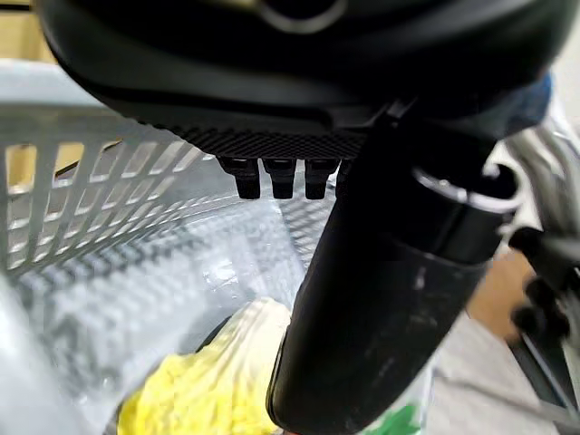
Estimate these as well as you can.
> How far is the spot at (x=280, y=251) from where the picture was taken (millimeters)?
about 393 millimeters
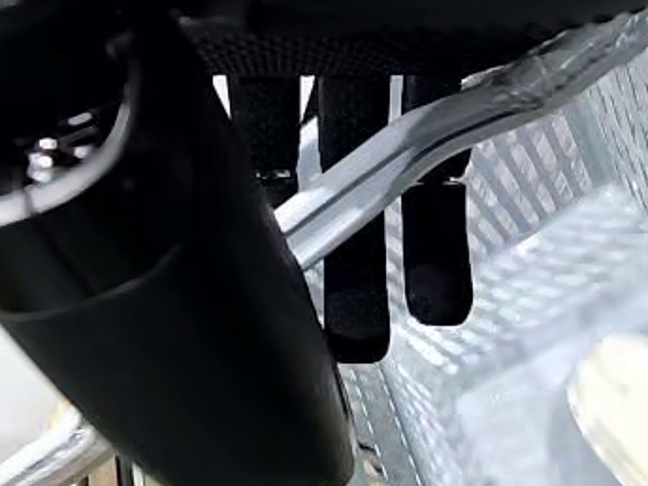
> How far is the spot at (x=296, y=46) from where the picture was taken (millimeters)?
about 73 millimeters
